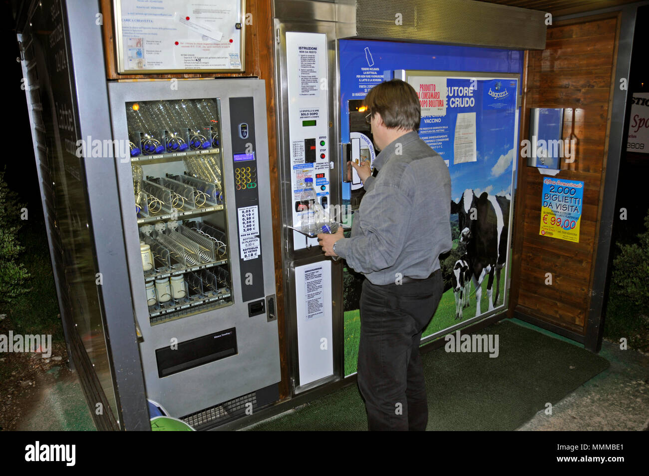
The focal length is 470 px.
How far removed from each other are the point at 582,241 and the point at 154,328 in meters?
3.80

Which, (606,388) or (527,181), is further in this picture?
(527,181)

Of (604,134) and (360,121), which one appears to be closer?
(360,121)

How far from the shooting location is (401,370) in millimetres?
2578

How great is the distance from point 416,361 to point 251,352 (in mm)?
1103

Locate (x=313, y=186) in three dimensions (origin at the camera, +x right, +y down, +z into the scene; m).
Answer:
(-0.08, -0.37, 3.34)

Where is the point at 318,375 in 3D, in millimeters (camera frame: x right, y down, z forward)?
(-48, 1063, 3664)

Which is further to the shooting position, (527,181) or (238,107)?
(527,181)

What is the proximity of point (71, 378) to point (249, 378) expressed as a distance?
6.32 ft

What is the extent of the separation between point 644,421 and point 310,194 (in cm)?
290

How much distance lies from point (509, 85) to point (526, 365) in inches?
101

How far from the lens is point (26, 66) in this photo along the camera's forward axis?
3.66 metres

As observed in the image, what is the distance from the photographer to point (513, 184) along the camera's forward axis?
475 centimetres

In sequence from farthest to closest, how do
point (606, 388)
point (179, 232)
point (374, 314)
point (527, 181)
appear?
point (527, 181) > point (606, 388) > point (179, 232) > point (374, 314)

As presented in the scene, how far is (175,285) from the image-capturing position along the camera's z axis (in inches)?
117

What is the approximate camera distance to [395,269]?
2.50m

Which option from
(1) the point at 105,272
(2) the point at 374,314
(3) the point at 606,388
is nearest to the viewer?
(1) the point at 105,272

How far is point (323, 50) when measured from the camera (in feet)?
10.4

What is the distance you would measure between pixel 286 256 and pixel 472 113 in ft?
7.13

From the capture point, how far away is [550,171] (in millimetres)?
4551

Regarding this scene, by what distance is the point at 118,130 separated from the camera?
7.84 feet

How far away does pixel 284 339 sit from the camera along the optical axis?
343 cm

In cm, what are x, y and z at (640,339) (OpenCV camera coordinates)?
(297, 96, 444)
